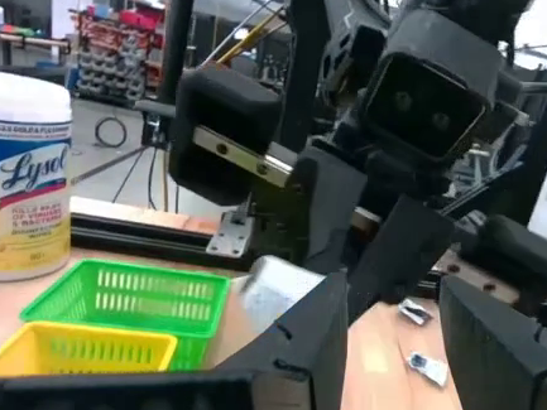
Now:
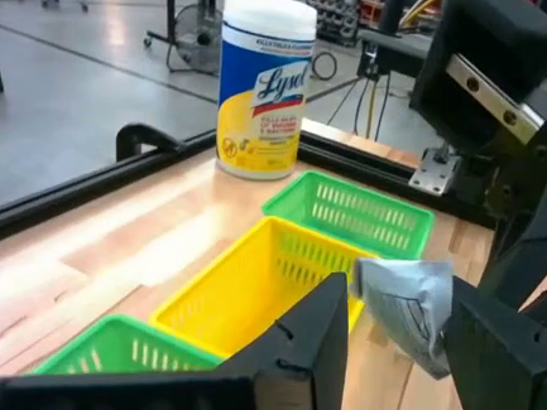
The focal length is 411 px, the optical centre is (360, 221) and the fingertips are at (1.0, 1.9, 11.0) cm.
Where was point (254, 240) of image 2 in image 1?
[12, 354]
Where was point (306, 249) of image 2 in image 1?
[85, 349]
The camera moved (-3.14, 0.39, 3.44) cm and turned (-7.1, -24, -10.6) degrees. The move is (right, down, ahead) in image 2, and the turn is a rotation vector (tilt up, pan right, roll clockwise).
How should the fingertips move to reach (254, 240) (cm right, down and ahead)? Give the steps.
Match in image 1: (12, 354)
Lens distortion: small, but there's too little parallax to triangulate reliably
Depth ≈ 34.5 cm
Right of the camera = (x − centre x) × depth ÷ focal length = (254 − 360) × 34.5 ÷ 411 = -8.9 cm
Down from the camera = (y − centre y) × depth ÷ focal length = (240 − 221) × 34.5 ÷ 411 = 1.6 cm
Offset = (right, down, depth) − fingertips = (-8.9, 1.6, 34.5) − (1.0, 1.9, 11.0) = (-9.9, -0.3, 23.5) cm
Would closing now pinch that exact spot? no
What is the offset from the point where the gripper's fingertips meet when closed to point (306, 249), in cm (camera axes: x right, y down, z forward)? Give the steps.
Match in image 1: (85, 349)
Lens distortion: small, but there's too little parallax to triangulate reliably
Depth ≈ 36.6 cm
Right of the camera = (x − centre x) × depth ÷ focal length = (306 − 360) × 36.6 ÷ 411 = -4.8 cm
Down from the camera = (y − centre y) × depth ÷ focal length = (249 − 221) × 36.6 ÷ 411 = 2.5 cm
Offset = (right, down, depth) − fingertips = (-4.8, 2.5, 36.6) − (1.0, 1.9, 11.0) = (-5.8, 0.6, 25.6) cm
Would closing now pinch that exact spot? no
